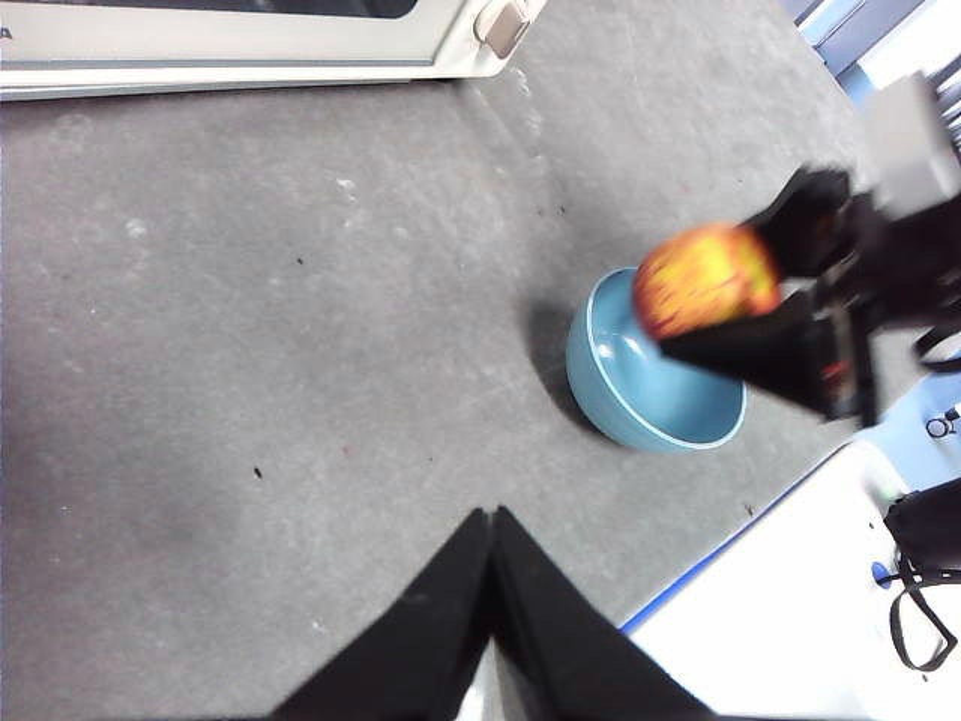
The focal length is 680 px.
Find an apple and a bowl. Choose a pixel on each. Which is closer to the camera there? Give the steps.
Apple: at (703, 283), depth: about 32.6 cm
Bowl: at (656, 382), depth: about 46.4 cm
Depths: 32.6 < 46.4
Closer: apple
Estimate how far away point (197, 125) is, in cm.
38.7
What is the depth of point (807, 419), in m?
0.548
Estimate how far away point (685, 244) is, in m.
0.337
